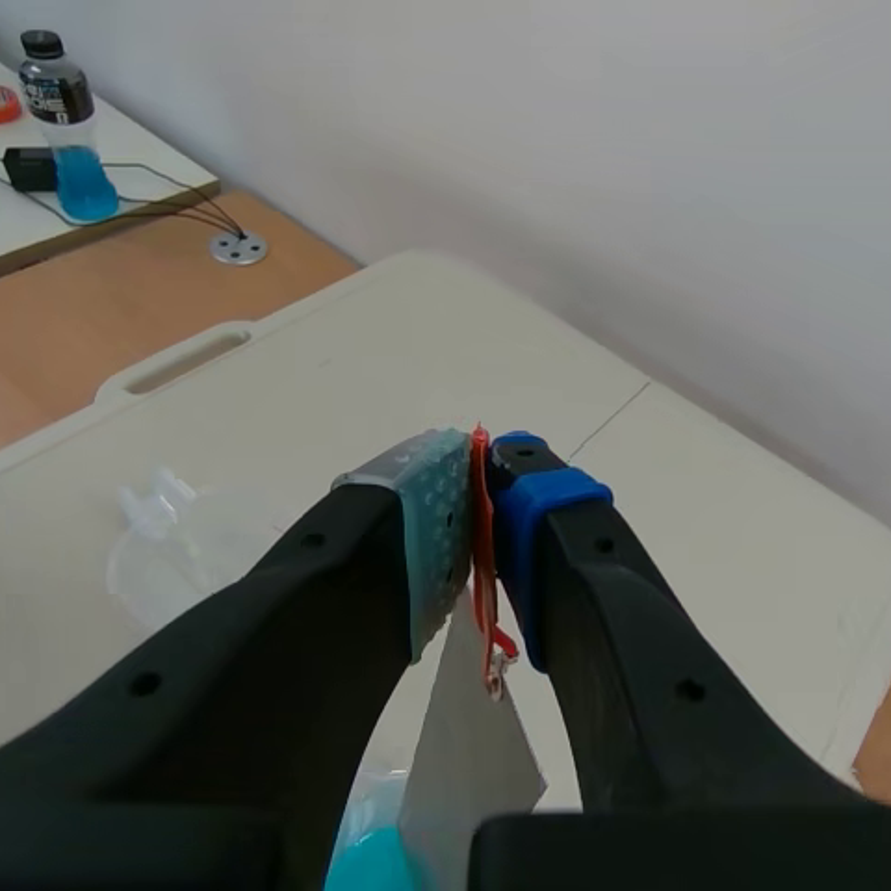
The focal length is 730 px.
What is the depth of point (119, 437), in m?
0.50
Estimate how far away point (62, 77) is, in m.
0.83
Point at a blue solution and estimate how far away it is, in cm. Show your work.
Pixel: (88, 195)
Opposite edges: (83, 146), (90, 222)
Size in the image = √((90 − 83)² + (222 − 146)²) = 76 px
True size ≈ 9.4 cm
Distance from the camera = focal length × true size / size in the image = 730 × 9.4 / 76 = 90.3 cm
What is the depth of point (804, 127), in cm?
58.2
